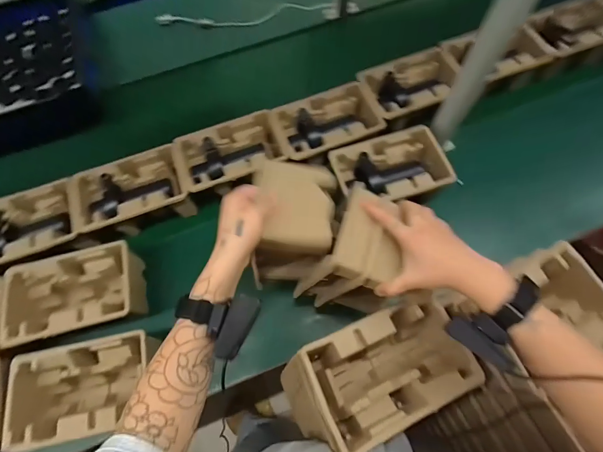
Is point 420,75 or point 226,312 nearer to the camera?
point 226,312

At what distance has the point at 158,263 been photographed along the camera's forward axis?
796 mm

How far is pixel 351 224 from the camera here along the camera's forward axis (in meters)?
0.44

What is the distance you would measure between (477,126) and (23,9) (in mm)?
1467

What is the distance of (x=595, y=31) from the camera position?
0.75 meters

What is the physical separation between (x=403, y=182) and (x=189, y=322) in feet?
1.58

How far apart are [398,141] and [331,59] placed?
0.55 m

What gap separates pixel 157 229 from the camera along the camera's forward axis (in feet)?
2.54

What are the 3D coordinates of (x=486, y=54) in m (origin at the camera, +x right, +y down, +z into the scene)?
(0.297, -0.275, 0.518)

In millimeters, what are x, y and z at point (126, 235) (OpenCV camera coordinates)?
(-392, 22, 724)

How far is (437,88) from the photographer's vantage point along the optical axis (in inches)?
28.46

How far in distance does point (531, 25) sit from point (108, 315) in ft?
3.61

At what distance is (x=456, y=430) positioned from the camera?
59.3 centimetres

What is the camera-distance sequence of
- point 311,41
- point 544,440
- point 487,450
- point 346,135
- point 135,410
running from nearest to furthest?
1. point 135,410
2. point 544,440
3. point 487,450
4. point 346,135
5. point 311,41

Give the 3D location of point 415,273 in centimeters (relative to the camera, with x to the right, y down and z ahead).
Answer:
(14.5, 6.0, 40.9)

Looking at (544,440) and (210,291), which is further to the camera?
(544,440)

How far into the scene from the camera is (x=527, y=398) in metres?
0.43

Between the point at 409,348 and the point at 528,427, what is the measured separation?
17.9 centimetres

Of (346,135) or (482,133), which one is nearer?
(346,135)

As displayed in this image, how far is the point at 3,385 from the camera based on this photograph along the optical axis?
53.9cm

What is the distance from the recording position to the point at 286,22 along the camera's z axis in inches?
37.83

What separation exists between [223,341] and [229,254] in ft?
0.32

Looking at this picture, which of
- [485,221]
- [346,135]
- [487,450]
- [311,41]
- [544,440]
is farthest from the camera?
[485,221]
